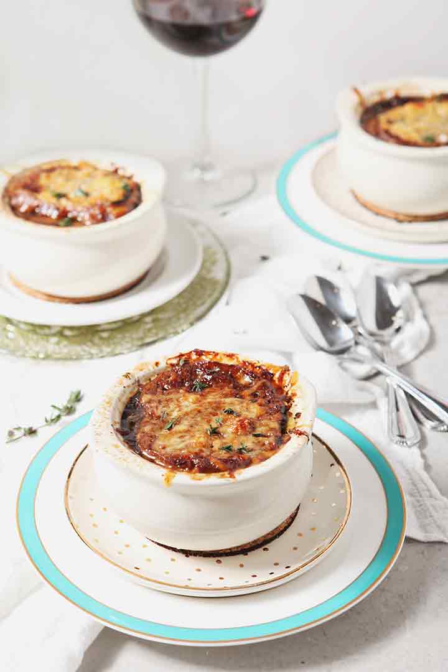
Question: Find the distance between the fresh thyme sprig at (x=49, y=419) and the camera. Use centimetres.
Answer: 92.5cm.

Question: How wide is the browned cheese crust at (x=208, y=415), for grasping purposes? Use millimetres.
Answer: 97mm.

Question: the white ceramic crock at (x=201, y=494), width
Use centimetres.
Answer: 11.8cm.

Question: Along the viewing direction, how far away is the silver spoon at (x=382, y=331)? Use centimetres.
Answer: 101.8cm.

